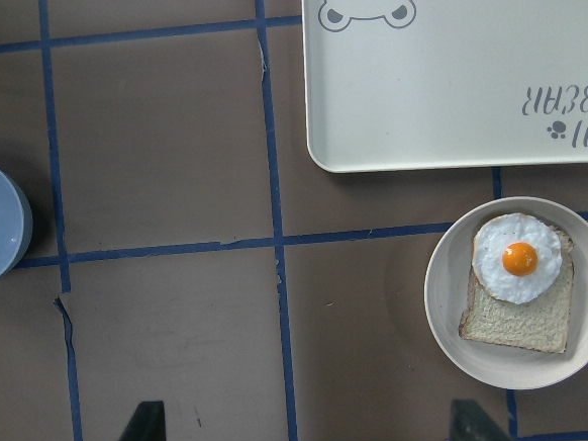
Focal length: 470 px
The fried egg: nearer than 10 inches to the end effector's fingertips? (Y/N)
N.

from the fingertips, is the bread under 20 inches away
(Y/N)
Y.

